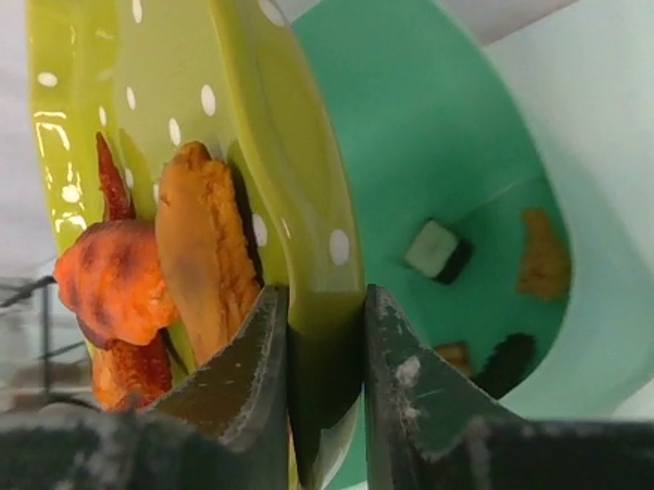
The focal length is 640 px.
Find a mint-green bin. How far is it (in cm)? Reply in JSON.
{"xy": [439, 145], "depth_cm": 41.3}
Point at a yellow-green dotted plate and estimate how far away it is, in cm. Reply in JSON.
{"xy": [166, 60], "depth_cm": 17.6}
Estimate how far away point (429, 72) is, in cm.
34.6
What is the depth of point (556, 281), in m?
0.451
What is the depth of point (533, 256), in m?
0.463
